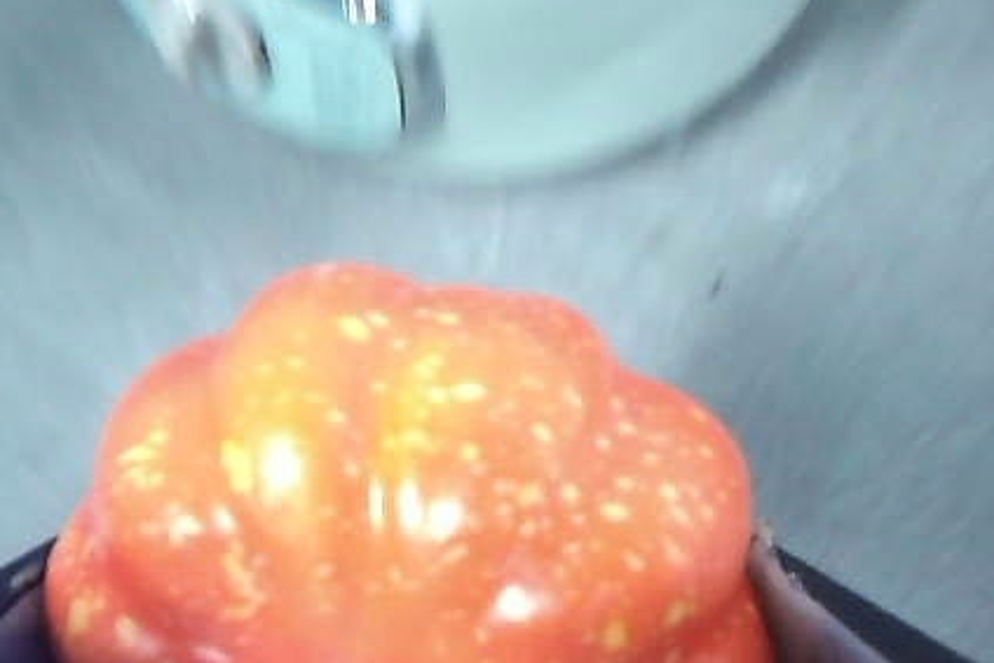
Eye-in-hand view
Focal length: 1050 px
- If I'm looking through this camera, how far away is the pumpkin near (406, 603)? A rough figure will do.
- Approx. 4in.
